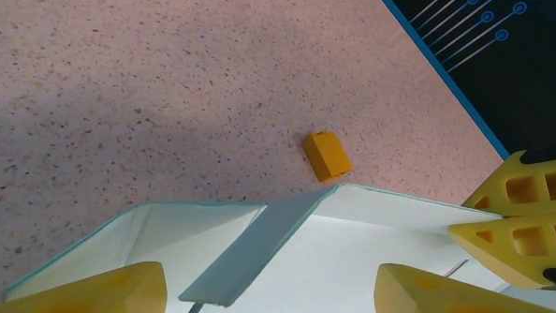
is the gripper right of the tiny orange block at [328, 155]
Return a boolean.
false
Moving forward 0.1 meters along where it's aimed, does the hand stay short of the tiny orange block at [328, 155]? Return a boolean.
true
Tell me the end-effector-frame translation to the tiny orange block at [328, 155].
0.049 meters to the right / 0.077 meters down / 0.212 meters forward
